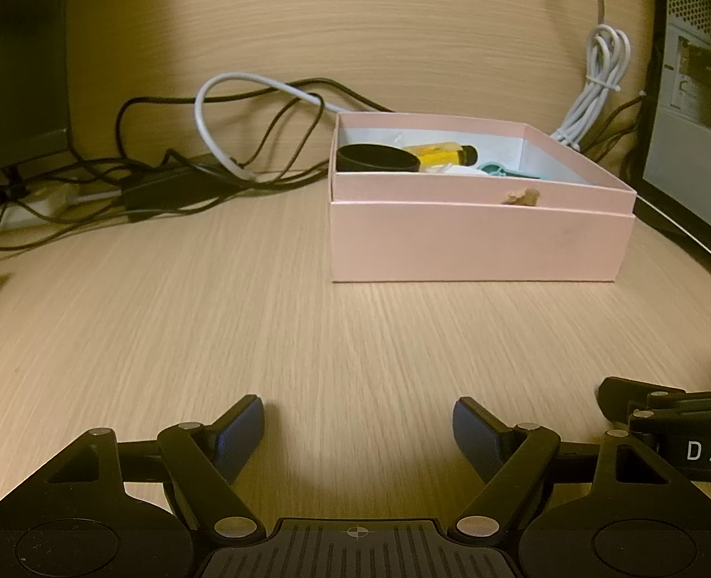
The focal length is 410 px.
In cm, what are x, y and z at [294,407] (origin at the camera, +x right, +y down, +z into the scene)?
(-2.6, 5.0, 17.0)

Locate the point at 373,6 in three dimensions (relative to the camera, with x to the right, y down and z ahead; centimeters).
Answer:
(1.7, -27.4, 33.1)

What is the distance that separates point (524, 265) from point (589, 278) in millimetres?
56

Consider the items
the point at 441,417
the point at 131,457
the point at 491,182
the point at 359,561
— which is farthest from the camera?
the point at 491,182

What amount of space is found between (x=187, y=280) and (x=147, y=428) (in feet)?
0.391

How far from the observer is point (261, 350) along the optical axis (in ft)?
0.654

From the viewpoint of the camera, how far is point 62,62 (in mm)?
208

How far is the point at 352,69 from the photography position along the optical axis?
1.202ft

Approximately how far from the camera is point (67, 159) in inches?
14.72

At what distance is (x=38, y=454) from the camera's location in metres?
0.135

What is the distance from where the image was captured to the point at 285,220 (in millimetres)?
324

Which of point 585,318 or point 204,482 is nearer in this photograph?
point 204,482

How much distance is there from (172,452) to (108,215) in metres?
0.346

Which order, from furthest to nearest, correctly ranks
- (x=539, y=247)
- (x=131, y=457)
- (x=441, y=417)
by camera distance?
(x=539, y=247), (x=441, y=417), (x=131, y=457)

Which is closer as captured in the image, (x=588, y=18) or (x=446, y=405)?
(x=446, y=405)

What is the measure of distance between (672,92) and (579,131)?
0.119 m

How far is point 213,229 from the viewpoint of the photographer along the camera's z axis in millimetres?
314

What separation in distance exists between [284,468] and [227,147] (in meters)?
0.350

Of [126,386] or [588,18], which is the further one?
[588,18]

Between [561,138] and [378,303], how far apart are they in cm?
31.2

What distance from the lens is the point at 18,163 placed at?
233 millimetres

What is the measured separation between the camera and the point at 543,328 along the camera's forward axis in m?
0.213

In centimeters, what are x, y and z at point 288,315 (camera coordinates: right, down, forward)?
(-3.6, 1.4, 22.2)
